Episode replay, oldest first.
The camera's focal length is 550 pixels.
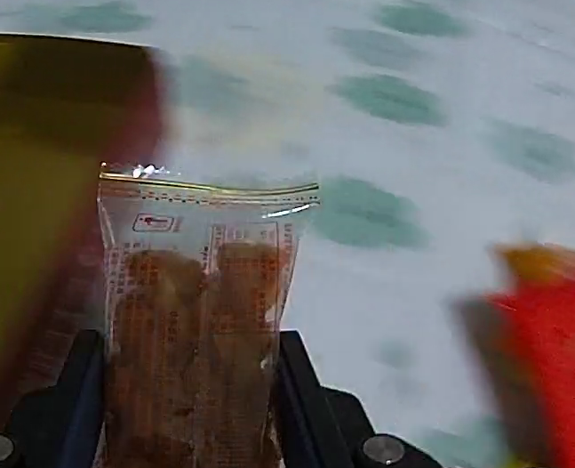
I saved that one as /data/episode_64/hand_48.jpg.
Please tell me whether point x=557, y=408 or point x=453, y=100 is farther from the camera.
Point x=453, y=100

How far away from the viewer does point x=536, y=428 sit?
0.209 meters

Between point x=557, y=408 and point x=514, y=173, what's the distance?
0.153 meters

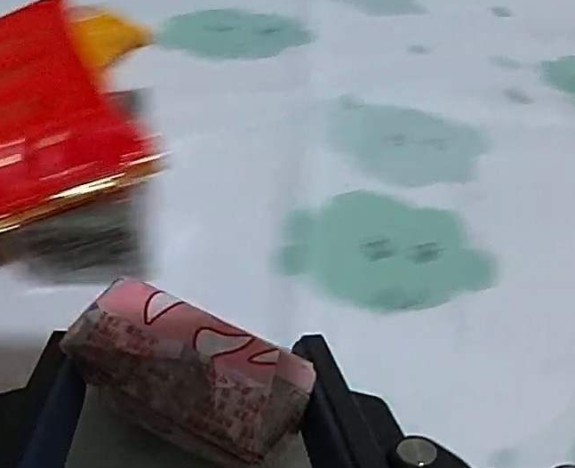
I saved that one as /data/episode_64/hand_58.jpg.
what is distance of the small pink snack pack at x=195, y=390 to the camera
0.096 meters

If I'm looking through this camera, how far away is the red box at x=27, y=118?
0.138 meters

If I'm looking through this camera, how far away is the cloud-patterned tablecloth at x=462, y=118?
0.210 meters

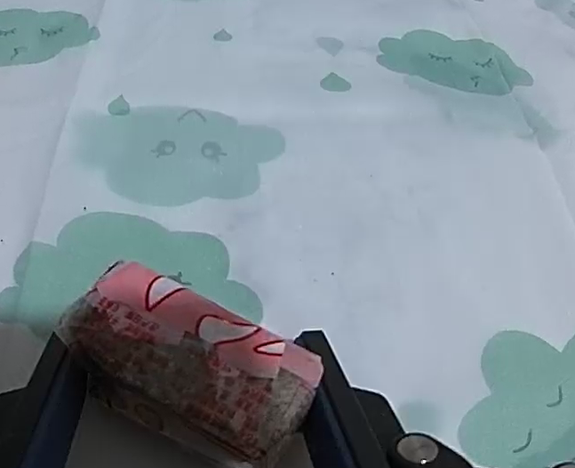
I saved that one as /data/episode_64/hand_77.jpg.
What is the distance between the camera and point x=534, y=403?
0.134 meters

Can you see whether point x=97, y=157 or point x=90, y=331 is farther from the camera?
Point x=97, y=157

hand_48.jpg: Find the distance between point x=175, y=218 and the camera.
0.124 meters

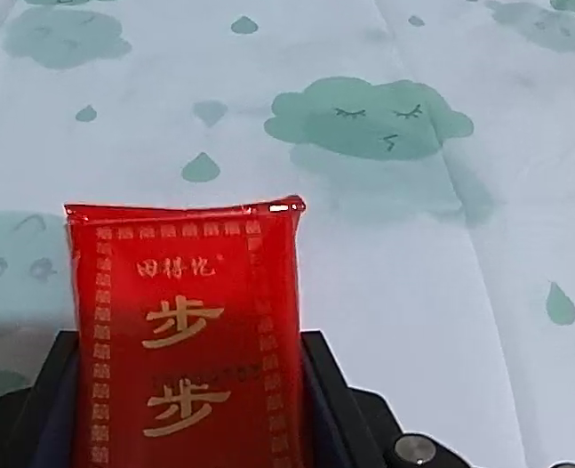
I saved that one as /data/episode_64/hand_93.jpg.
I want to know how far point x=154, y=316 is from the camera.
0.115 meters

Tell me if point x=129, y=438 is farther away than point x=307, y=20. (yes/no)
No

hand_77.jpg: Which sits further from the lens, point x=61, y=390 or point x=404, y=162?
Point x=404, y=162

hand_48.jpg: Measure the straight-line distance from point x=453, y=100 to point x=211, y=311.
0.263 meters

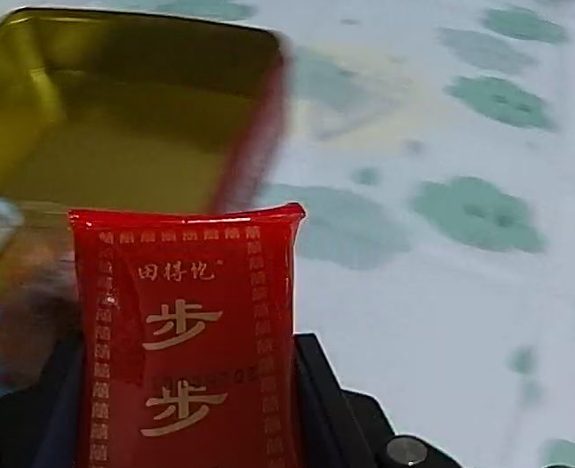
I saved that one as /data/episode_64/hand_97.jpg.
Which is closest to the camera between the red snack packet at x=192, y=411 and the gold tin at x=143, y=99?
The red snack packet

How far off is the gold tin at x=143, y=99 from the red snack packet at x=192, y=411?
0.231 meters

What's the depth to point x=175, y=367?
0.108 meters

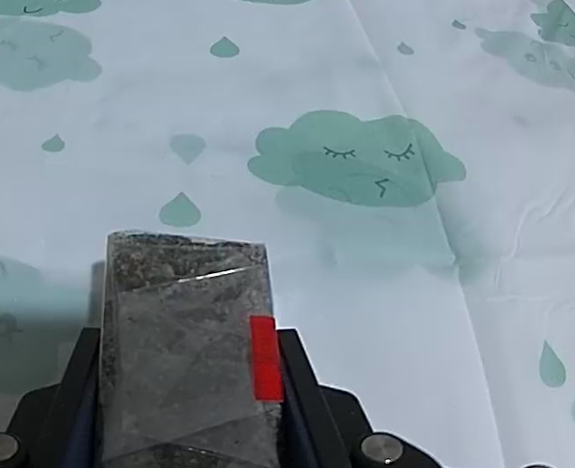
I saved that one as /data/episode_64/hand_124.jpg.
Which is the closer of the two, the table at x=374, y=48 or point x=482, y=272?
Point x=482, y=272

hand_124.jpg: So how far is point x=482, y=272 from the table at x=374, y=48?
0.111 meters

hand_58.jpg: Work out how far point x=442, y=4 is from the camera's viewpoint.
0.274 meters

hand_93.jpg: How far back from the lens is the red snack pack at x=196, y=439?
0.100 meters

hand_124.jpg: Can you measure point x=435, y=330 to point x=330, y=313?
0.030 meters

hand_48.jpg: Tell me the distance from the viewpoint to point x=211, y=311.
0.112 meters

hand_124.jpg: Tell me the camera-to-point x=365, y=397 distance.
0.130 meters

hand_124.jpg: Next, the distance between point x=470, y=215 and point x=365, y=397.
0.073 meters

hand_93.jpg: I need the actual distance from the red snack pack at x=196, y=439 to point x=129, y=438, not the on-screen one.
0.013 meters

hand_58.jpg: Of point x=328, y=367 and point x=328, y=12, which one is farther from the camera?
Point x=328, y=12

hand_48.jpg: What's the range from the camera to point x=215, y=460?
0.103 meters

